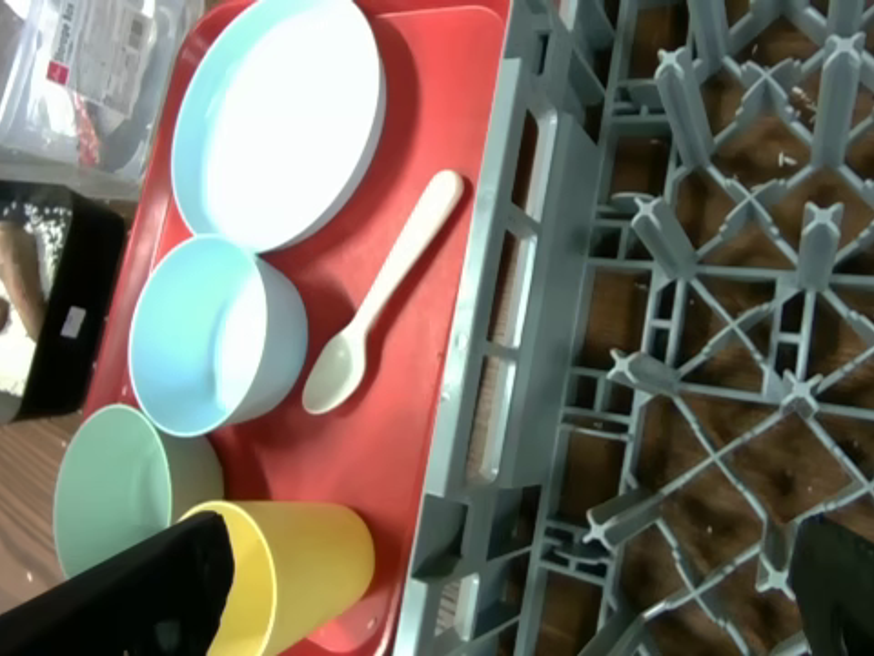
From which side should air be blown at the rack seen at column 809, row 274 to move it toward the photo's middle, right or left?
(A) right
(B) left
(A)

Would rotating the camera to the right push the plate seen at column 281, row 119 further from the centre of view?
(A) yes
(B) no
(A)

